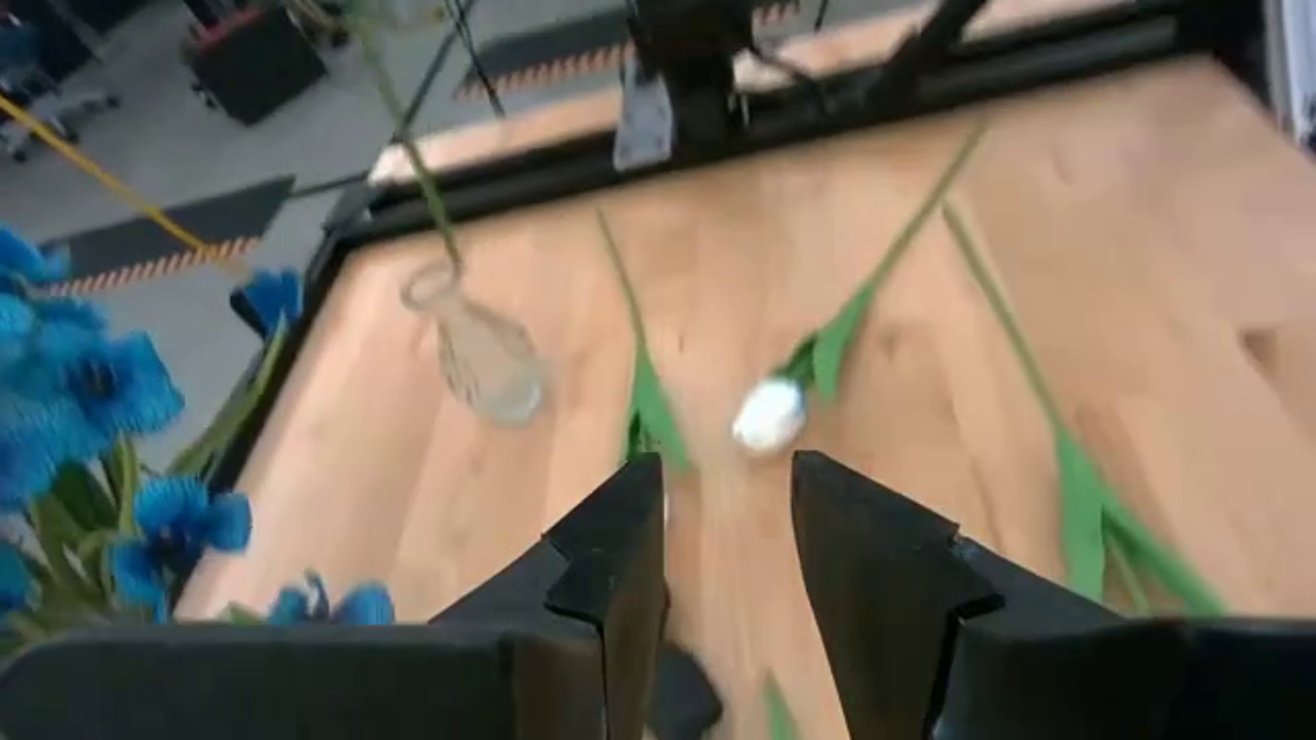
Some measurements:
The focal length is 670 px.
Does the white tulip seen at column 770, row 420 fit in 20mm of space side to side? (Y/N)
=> N.
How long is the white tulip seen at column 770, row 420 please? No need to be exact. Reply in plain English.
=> Looks like 45mm.
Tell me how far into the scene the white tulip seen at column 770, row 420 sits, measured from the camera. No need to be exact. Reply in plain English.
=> 358mm.
